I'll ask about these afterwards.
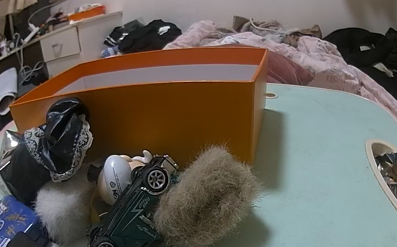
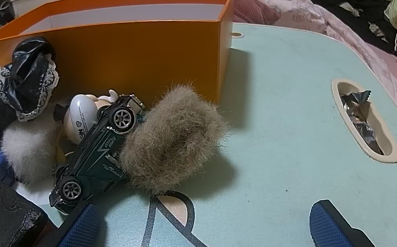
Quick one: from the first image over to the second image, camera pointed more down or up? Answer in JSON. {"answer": "down"}
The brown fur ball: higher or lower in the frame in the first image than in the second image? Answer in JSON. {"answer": "lower"}
